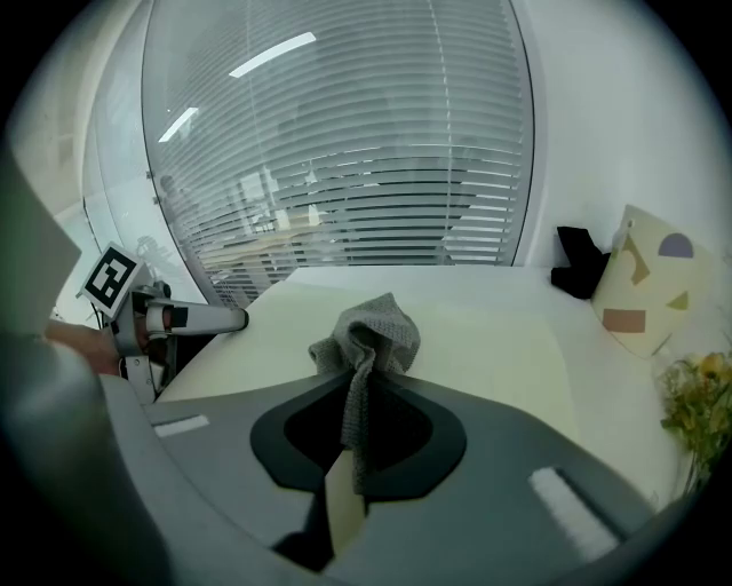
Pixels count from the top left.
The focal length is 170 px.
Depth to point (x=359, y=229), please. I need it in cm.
37 cm.

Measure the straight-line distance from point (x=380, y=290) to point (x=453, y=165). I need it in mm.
268 mm.

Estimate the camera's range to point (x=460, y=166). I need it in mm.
256 mm.

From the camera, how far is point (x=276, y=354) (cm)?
14 cm.

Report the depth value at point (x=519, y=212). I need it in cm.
26 cm.

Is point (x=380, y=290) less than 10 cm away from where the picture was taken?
No.

